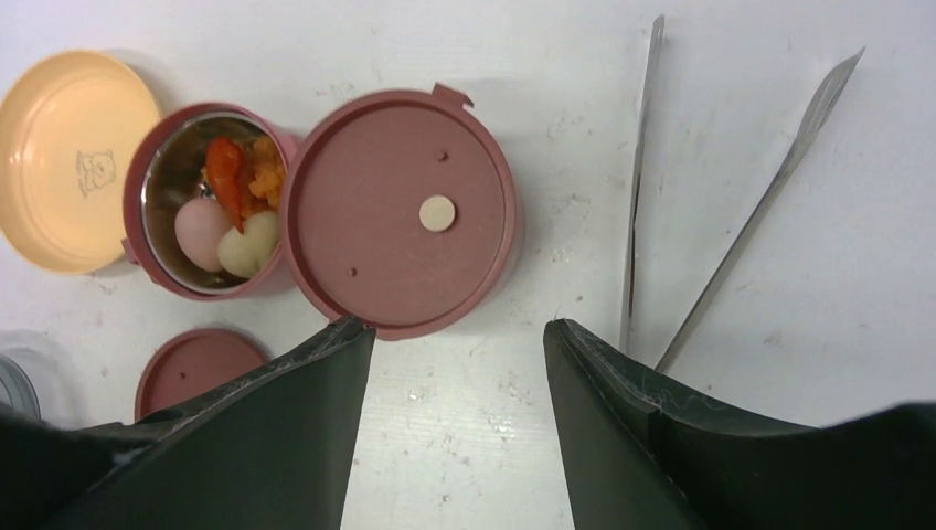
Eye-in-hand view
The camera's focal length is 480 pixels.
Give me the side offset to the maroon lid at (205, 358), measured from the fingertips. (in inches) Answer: 9 in to the left
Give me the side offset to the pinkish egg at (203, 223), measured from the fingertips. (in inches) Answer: 8 in to the left
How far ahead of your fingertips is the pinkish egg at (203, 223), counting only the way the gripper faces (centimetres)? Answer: about 18 cm
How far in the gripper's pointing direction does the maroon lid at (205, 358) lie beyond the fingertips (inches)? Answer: about 5 in
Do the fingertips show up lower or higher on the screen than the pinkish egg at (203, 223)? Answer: lower
